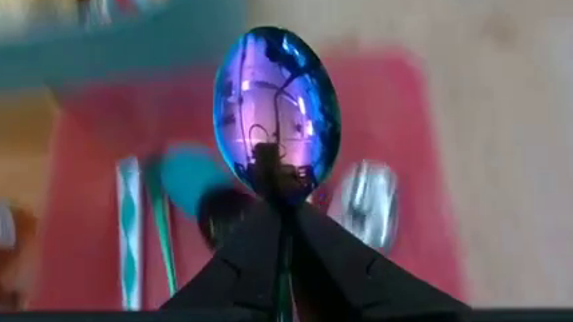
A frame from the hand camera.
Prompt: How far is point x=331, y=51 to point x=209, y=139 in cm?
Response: Point x=331, y=51 and point x=209, y=139 sit about 9.9 cm from each other.

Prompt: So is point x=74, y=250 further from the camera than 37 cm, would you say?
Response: no

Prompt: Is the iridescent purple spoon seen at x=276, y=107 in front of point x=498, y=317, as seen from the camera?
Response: no

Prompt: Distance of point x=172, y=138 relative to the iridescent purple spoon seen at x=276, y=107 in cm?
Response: The iridescent purple spoon seen at x=276, y=107 and point x=172, y=138 are 19.6 cm apart.

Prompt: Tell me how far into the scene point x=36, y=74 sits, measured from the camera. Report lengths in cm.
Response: Point x=36, y=74 sits 20.8 cm from the camera.

